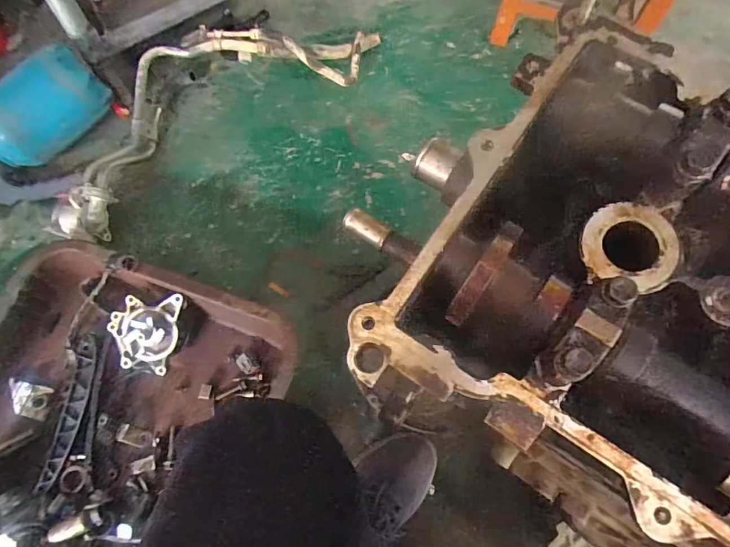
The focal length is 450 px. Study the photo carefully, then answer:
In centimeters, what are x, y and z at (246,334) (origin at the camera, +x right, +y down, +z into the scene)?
(-19.4, 10.0, 72.9)

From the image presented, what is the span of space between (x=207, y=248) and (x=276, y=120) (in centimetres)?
30.4

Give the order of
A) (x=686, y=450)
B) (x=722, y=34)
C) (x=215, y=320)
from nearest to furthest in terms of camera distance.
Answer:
(x=686, y=450) < (x=215, y=320) < (x=722, y=34)

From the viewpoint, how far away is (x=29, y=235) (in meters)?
0.817

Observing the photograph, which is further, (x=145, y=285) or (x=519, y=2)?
(x=519, y=2)

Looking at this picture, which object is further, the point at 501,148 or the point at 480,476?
the point at 480,476

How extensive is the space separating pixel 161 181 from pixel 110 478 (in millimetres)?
490

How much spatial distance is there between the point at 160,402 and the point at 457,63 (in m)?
0.882

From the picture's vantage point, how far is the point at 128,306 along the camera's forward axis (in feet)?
2.087

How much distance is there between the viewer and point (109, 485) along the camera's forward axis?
24.38 inches

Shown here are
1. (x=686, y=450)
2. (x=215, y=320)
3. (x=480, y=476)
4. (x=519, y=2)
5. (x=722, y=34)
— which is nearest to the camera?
(x=686, y=450)

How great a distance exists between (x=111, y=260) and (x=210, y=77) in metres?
0.501

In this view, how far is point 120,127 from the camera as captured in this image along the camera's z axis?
0.896 m

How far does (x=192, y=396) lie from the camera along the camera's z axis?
68.6cm

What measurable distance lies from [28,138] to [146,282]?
0.383 meters

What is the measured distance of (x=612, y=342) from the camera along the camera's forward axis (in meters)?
0.166

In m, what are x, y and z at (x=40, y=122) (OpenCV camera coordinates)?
(-0.579, -0.270, 0.796)

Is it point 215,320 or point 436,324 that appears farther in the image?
point 215,320

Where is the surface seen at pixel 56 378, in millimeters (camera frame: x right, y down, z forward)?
(-469, 160, 678)

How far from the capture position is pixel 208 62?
94.8 centimetres

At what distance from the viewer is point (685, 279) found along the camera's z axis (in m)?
0.195

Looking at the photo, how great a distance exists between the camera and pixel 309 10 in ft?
3.372

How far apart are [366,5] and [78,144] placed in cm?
70.2
